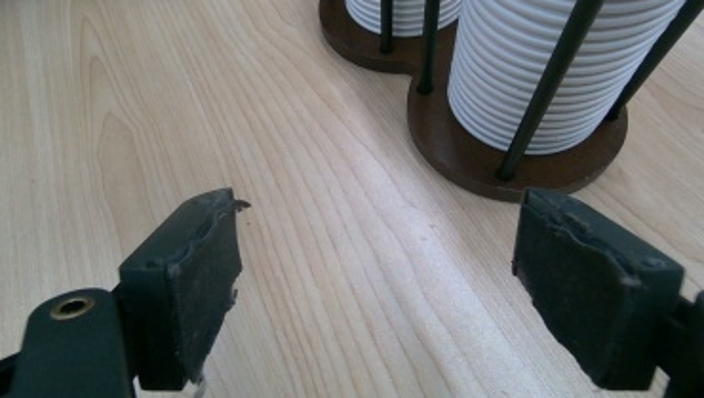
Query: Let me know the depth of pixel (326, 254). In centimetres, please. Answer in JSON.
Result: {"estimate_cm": 19.4}
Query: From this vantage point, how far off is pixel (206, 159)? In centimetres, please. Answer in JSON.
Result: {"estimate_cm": 22.7}
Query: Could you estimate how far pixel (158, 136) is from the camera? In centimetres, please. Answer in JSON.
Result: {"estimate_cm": 23.8}
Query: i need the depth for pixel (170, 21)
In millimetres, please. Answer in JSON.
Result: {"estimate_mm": 289}
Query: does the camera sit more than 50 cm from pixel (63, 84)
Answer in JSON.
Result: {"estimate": false}
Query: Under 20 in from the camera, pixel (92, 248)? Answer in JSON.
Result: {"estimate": true}
